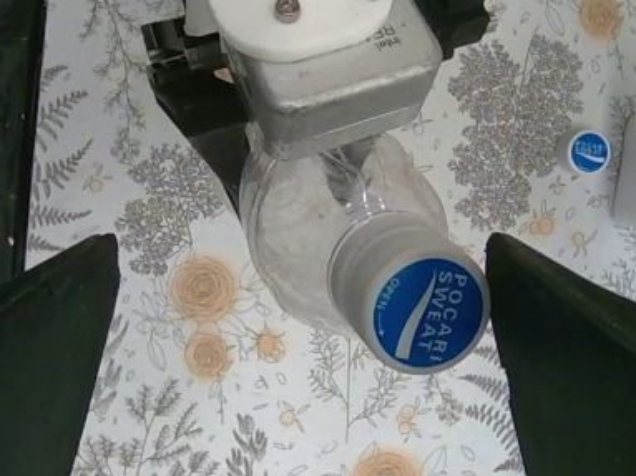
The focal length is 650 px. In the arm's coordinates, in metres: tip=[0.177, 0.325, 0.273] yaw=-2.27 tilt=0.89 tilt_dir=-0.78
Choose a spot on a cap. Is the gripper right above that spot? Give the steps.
Cap: at (410, 292)
Where the gripper would land: (291, 239)
Error right in the image ~ 0.022 m
Error up in the image ~ -0.008 m
Image right, in the arm's axes = (cos(yaw), sin(yaw)) = (cos(-2.27), sin(-2.27)) = (-0.644, -0.765)
Image up, in the arm's axes = (-sin(yaw), cos(yaw)) = (0.765, -0.644)
Move = error right * image right + error up * image up = 0.022 * (-0.644, -0.765) + (-0.008) * (0.765, -0.644) = (-0.020, -0.012) m
New position = tip + move = (0.177, 0.325) + (-0.020, -0.012) = (0.157, 0.313) m
Distance to move = sqrt((-0.020)**2 + (-0.012)**2) = 0.023 m
Lined up (within 0.02 m)? 0.023 >= 0.02, so no
